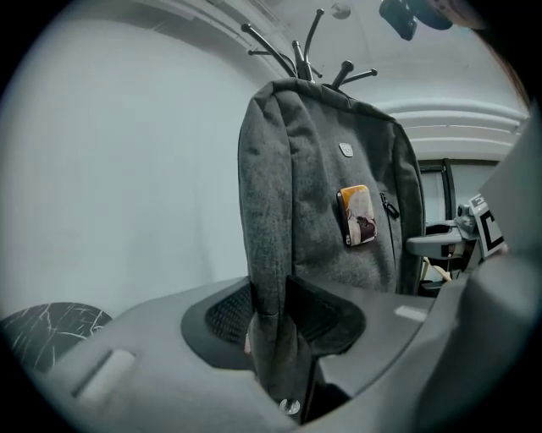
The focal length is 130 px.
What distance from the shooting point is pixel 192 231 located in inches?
27.34

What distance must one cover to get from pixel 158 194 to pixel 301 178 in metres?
0.766

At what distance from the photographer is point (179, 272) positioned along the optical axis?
24.00 inches

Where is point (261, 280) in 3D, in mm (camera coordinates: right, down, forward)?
(-7, 49, 88)

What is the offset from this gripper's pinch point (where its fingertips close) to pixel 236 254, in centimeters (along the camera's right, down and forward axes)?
(-27.2, 24.8, 82.8)

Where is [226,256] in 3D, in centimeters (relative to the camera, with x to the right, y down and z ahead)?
(-32.2, 30.3, 87.1)

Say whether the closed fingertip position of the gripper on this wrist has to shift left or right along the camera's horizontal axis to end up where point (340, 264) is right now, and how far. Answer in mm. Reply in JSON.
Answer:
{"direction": "right", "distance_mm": 68}

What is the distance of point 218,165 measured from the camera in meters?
0.836

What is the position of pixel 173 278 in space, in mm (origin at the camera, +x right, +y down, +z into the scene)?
(-557, 364, 578)

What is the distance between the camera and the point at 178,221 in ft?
2.073

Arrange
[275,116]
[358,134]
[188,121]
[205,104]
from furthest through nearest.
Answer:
[205,104] > [188,121] > [358,134] > [275,116]

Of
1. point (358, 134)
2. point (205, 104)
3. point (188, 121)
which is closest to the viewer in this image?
point (358, 134)

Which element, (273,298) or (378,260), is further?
(378,260)

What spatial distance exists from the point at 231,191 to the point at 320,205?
88.3cm

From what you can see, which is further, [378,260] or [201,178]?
[201,178]

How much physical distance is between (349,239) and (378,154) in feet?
0.479

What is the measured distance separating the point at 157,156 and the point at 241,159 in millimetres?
790

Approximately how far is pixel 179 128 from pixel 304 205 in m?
0.936

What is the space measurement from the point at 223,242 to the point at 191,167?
53.9cm

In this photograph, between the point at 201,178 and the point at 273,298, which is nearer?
the point at 273,298

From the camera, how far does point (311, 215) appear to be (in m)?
0.123

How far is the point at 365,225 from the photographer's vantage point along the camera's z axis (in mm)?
129

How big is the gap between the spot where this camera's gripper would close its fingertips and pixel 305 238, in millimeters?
41

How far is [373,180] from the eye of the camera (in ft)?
0.484

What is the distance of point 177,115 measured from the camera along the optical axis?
57.8 centimetres

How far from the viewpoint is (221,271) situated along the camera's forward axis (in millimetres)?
824

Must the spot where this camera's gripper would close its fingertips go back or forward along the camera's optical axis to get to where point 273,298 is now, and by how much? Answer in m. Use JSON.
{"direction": "back", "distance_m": 0.022}
